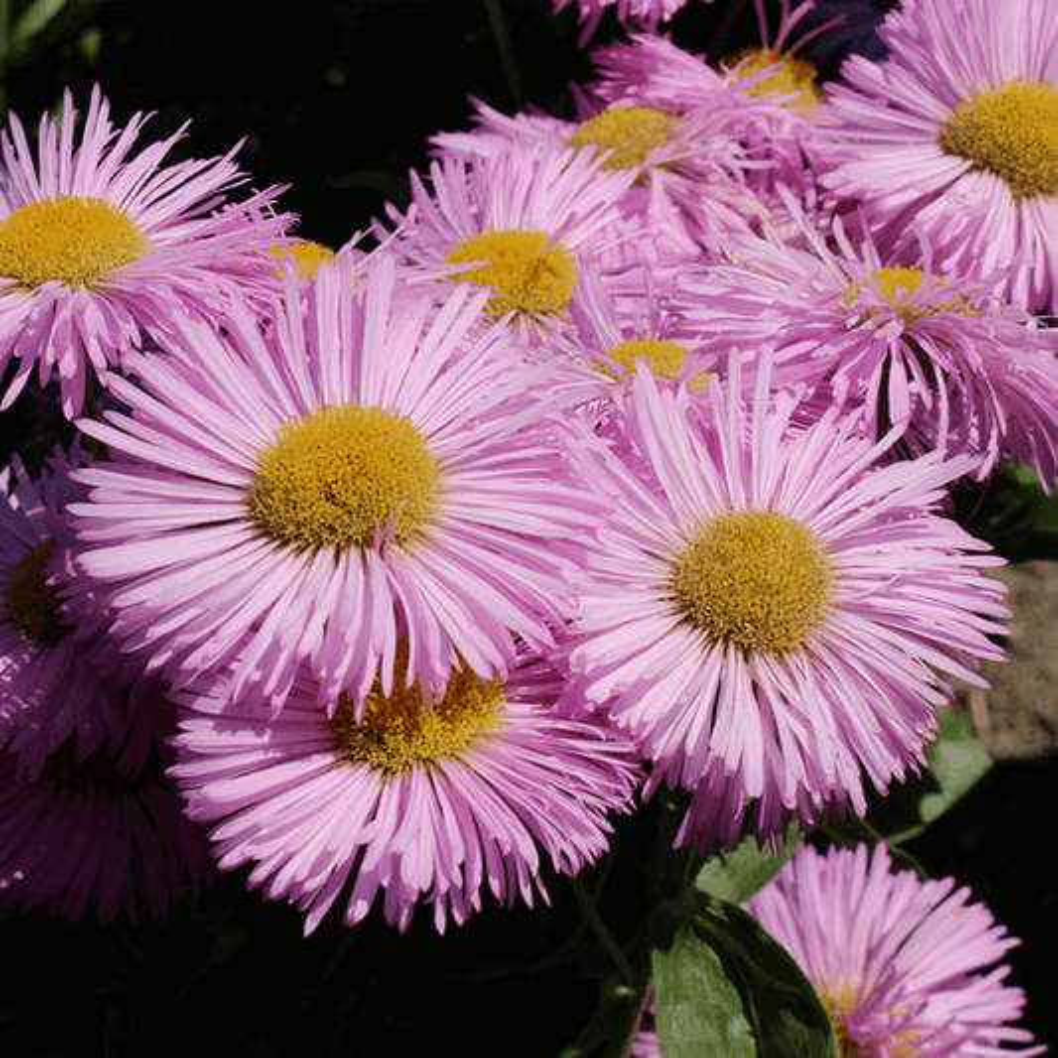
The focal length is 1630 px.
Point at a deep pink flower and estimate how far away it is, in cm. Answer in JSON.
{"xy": [403, 794], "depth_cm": 15.5}
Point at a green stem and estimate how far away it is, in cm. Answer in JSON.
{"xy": [602, 931], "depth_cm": 19.4}
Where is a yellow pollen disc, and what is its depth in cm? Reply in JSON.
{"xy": [344, 479], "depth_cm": 15.6}
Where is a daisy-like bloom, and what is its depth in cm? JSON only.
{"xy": [334, 493], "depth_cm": 15.7}
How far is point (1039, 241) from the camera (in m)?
0.205
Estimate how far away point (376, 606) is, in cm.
14.5
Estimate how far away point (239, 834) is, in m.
0.148
